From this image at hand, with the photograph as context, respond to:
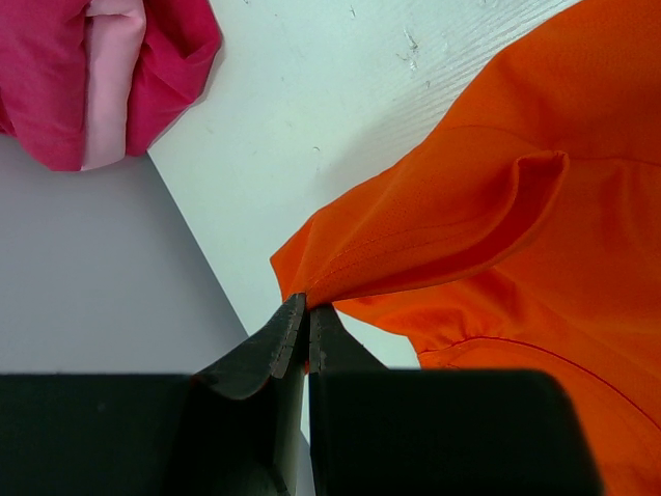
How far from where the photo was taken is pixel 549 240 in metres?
0.210

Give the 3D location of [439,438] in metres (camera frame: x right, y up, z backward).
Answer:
(0.008, -0.015, -0.031)

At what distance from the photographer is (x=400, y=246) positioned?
0.145m

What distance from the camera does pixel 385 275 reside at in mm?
141

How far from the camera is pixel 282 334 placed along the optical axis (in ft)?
0.333

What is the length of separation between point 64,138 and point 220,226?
0.478 feet

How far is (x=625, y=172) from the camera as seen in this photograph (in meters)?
0.190

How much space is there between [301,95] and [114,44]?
0.446ft

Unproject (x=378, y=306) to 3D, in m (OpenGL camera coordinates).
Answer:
(0.033, -0.040, -0.279)

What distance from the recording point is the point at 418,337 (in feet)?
0.939

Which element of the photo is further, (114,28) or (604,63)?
(114,28)

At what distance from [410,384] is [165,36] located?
0.333 meters

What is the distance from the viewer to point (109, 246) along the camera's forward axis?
1.270ft

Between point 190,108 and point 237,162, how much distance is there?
0.064m

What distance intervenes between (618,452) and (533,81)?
211 mm

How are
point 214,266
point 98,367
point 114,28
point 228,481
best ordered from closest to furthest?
1. point 228,481
2. point 114,28
3. point 98,367
4. point 214,266

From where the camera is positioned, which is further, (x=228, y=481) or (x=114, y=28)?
(x=114, y=28)

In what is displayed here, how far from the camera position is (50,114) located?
30.2 cm

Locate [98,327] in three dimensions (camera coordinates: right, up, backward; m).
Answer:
(-0.211, -0.072, -0.362)

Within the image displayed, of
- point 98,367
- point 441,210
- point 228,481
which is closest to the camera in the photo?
point 228,481

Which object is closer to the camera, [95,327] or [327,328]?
[327,328]

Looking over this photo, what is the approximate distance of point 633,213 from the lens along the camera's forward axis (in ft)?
0.630

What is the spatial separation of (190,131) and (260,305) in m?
0.178
